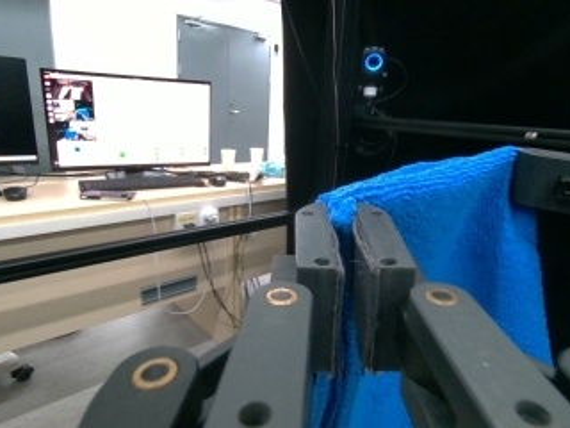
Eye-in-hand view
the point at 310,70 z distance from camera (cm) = 123.4
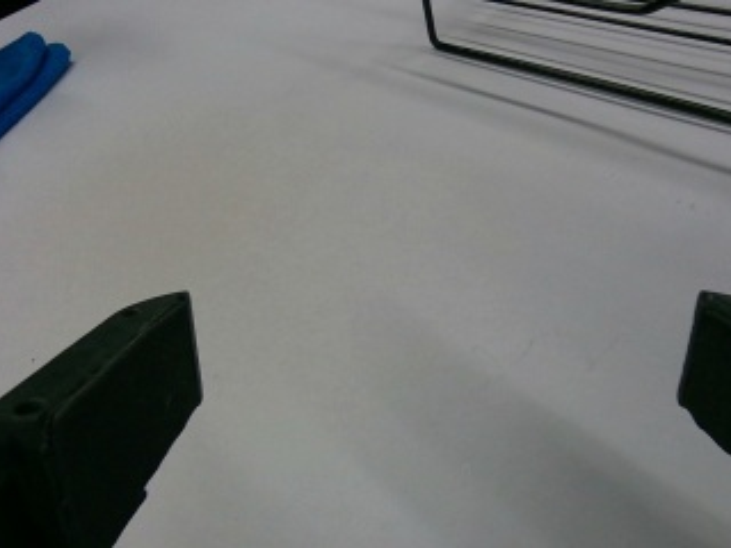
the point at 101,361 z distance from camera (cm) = 7.1
